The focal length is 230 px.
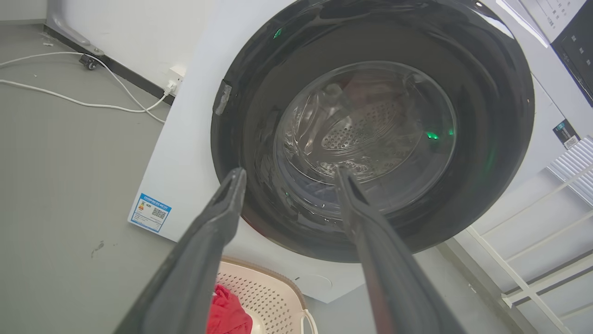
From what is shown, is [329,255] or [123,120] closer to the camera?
[329,255]

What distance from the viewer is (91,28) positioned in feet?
2.802

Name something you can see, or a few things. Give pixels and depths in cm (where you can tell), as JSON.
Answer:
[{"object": "white rack", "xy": [524, 286]}, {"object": "basket", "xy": [273, 297], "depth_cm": 55.1}]

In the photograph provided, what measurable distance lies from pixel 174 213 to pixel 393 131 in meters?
0.495

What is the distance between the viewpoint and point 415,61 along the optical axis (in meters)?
0.307

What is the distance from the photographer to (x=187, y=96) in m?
0.354

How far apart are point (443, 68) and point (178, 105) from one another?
398 mm

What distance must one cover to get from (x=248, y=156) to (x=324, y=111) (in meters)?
0.157

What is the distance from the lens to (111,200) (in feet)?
1.889

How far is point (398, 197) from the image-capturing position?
1.489 feet

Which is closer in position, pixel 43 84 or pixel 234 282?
pixel 234 282

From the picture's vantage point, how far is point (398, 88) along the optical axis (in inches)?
14.16

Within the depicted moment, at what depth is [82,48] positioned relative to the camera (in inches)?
34.78

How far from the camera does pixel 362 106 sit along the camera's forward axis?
400 millimetres

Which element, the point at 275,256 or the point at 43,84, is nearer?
the point at 275,256

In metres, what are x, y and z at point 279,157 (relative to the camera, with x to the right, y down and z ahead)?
(-0.031, -0.005, 0.422)

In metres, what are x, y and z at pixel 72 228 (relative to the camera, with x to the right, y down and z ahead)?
(-0.498, 0.153, 0.481)

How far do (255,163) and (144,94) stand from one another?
872mm
